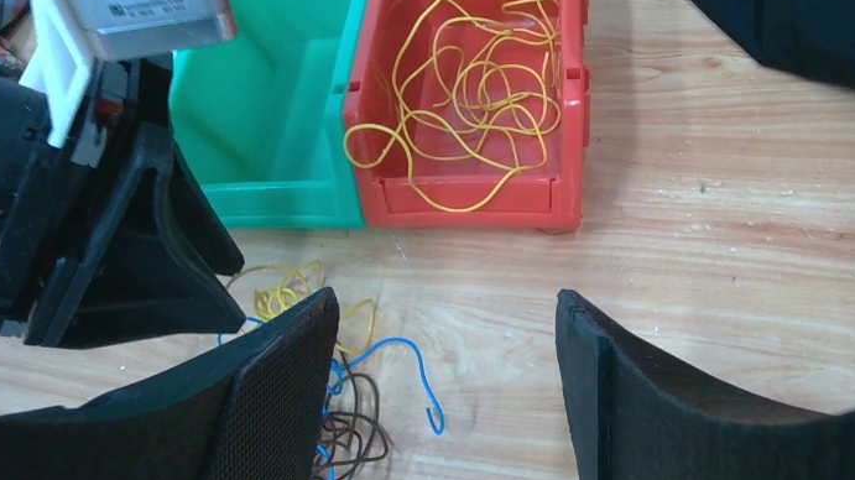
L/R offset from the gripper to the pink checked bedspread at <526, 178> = not in view
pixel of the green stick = not in frame
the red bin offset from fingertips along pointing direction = 12.1cm
